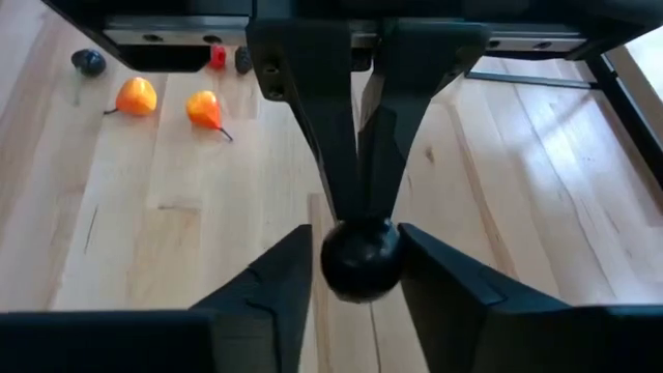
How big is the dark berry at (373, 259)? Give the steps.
Physical size ≈ 2.4 cm
Endpoints: (321, 265), (403, 256)
Size in the image = √((403 − 321)² + (265 − 256)²) = 82 px
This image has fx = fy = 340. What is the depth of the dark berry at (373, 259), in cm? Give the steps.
Distance = focal length × physical size / size in the image = 340 × 2.4 / 82 = 10.0 cm
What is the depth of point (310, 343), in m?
0.243
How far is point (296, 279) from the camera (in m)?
0.074
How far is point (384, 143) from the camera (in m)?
0.106
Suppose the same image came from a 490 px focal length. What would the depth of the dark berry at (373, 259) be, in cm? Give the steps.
Distance = focal length × physical size / size in the image = 490 × 2.4 / 82 = 14.3 cm
